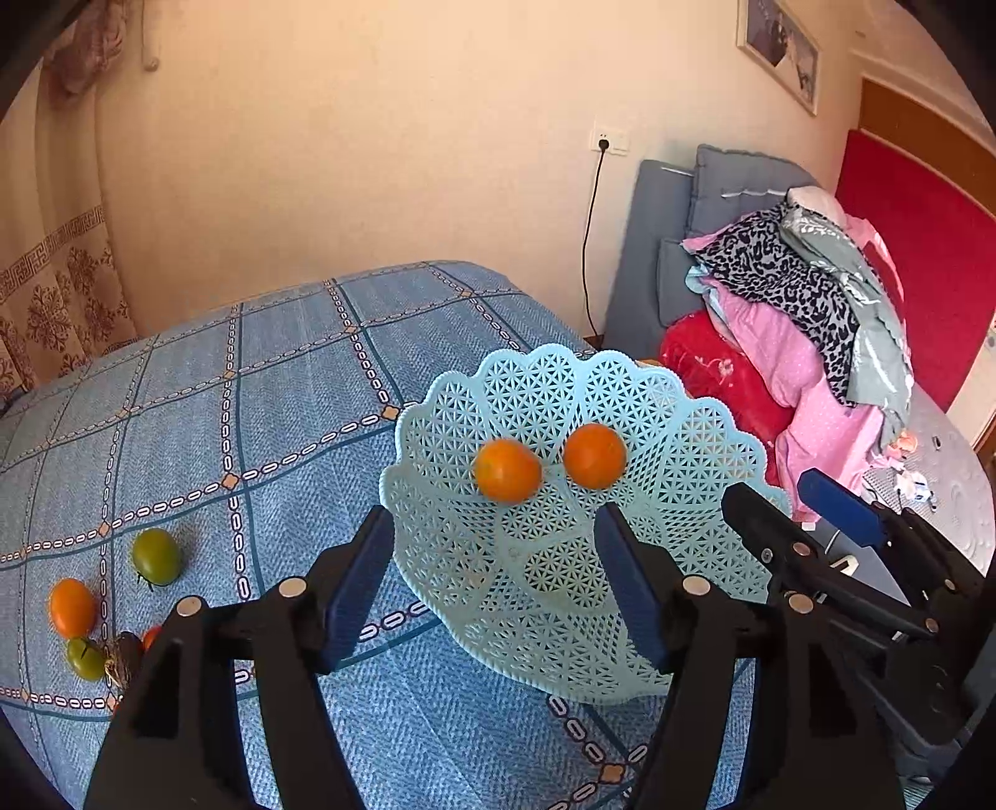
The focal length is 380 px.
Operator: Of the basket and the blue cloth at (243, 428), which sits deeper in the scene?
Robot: the blue cloth
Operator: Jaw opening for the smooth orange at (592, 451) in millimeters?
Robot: 40 mm
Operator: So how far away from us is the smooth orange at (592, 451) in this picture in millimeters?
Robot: 223 mm
